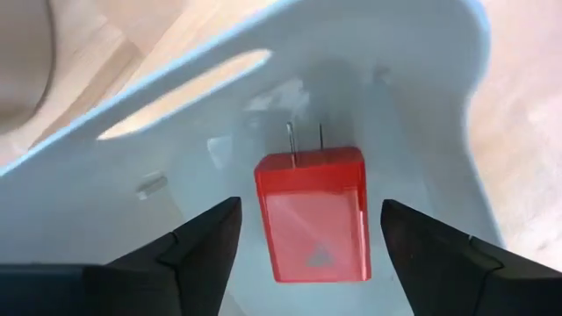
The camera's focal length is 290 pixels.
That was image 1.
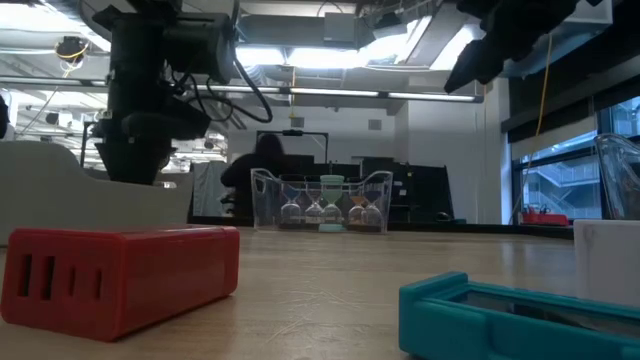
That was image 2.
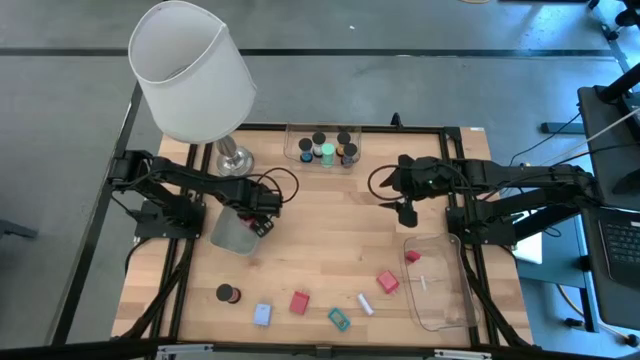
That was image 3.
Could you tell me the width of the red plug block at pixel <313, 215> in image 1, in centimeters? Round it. 4 cm
